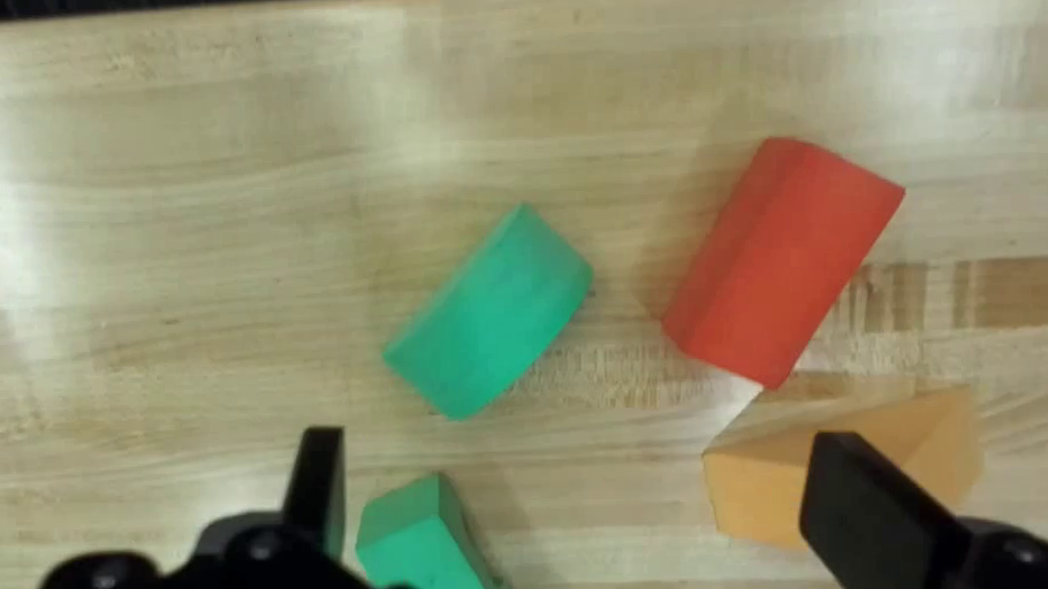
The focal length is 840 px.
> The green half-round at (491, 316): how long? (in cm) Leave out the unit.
7.6
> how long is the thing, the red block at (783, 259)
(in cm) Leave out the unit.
7.6
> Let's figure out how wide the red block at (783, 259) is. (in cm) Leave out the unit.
4.8
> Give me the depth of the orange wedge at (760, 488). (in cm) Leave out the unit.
32.4
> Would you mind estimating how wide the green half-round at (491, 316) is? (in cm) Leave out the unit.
4.0
